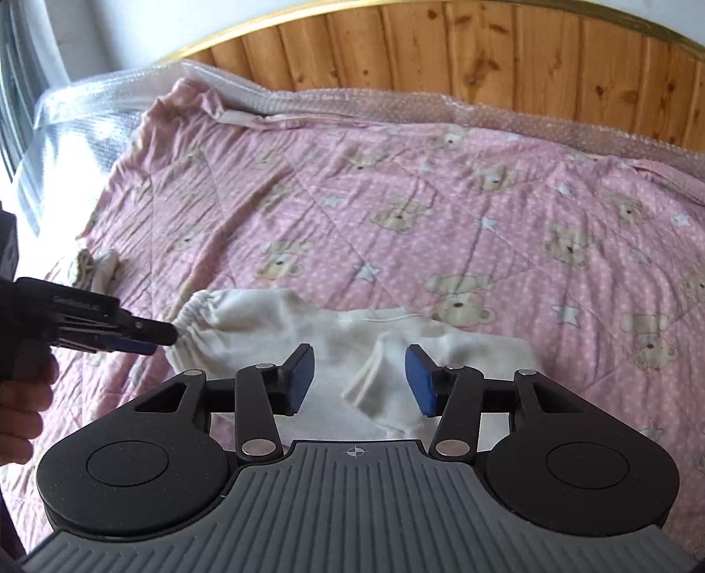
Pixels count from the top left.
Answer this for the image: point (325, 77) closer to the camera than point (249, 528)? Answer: no
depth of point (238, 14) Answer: 41.4 cm
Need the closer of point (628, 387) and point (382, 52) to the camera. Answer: point (628, 387)
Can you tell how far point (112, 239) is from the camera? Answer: 44.2 cm
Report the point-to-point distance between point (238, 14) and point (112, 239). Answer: 44.9 cm
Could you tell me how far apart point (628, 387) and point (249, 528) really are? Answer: 25.6 cm
